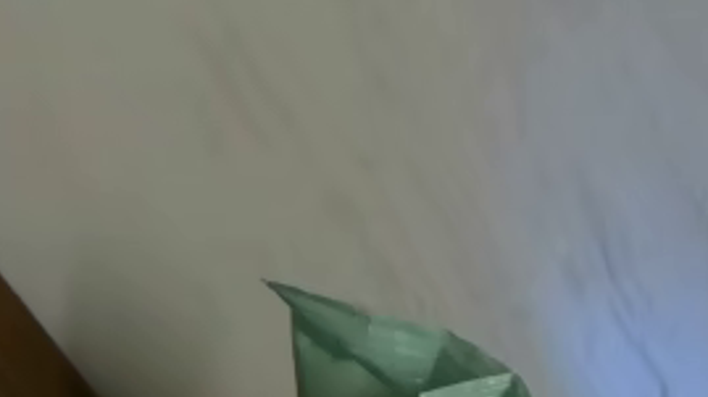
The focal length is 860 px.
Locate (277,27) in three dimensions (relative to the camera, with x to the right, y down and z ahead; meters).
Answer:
(-0.016, -0.038, 0.201)

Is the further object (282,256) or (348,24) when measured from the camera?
(282,256)

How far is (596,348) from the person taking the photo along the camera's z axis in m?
0.213

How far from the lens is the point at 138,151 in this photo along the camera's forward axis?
21.8 centimetres

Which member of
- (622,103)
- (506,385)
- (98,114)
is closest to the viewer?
(506,385)

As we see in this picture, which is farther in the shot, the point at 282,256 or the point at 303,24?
the point at 282,256

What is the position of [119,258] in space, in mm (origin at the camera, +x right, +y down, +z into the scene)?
(-57, 16, 229)

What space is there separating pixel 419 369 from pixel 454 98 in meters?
0.103

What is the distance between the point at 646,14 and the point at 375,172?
0.237 feet

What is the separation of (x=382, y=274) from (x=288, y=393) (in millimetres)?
45

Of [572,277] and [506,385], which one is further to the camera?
[572,277]

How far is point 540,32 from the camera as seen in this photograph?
0.622 feet

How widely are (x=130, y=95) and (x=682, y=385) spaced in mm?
154

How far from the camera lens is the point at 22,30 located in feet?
0.701

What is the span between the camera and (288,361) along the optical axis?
9.11 inches

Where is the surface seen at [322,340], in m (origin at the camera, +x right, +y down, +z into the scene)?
(-0.004, 0.019, 0.114)

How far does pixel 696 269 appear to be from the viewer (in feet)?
0.655

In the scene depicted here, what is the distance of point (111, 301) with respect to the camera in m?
0.233

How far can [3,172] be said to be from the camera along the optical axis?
0.226 meters

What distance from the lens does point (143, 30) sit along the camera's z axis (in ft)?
0.682

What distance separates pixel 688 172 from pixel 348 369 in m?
0.117

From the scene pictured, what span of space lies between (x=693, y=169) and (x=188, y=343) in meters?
0.137

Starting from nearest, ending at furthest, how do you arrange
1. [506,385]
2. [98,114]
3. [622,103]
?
[506,385]
[622,103]
[98,114]
